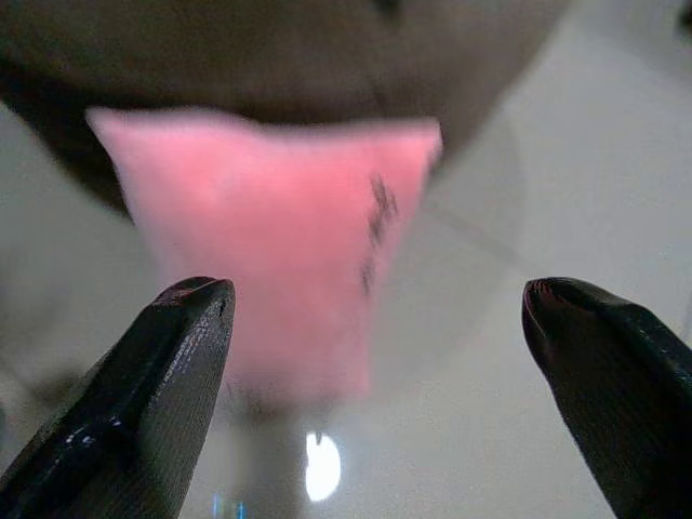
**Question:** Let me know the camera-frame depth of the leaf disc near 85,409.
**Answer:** I don't see the leaf disc anywhere in the frame.

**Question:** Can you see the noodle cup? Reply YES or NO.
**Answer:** NO

